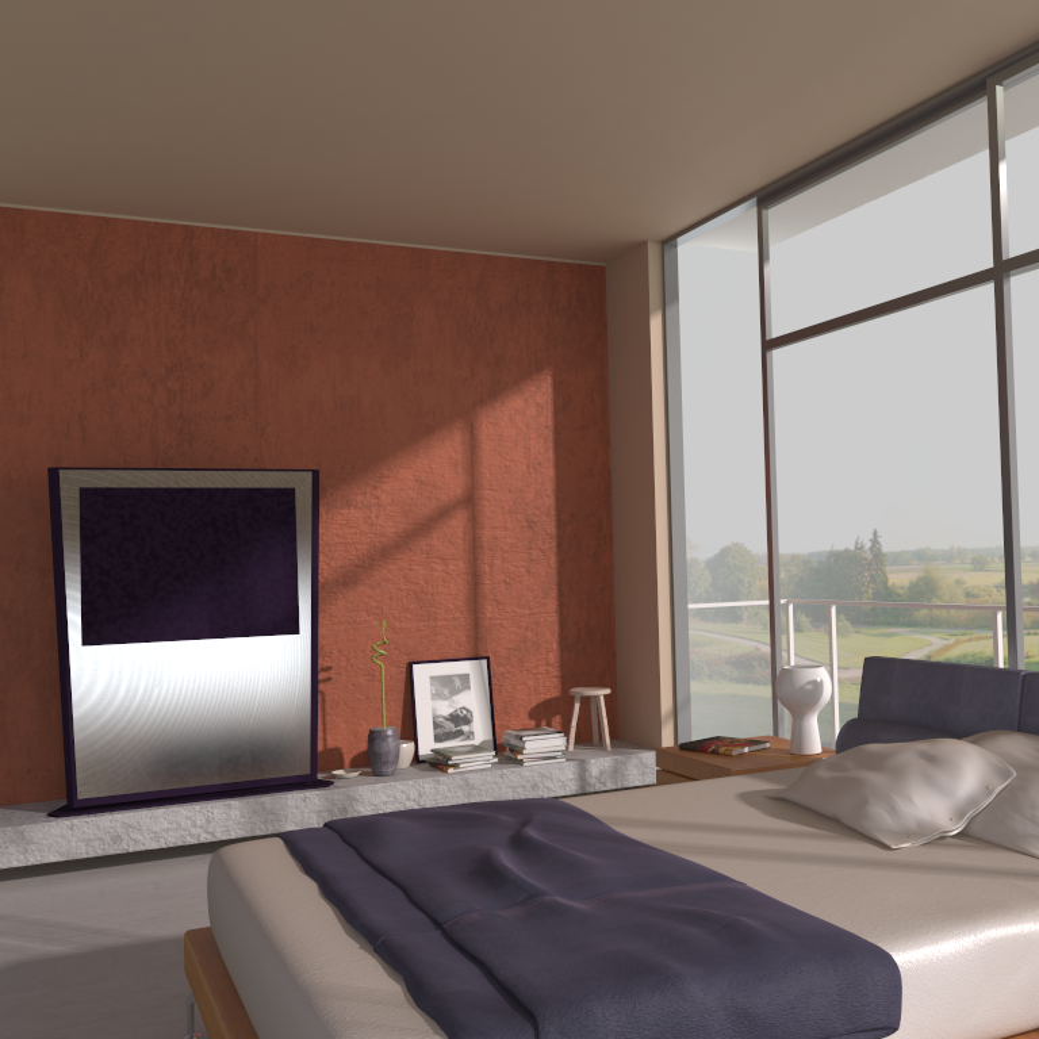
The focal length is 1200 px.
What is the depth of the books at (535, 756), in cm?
658.4
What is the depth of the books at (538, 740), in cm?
658.1
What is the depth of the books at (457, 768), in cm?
640.4
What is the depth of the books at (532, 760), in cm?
657.8
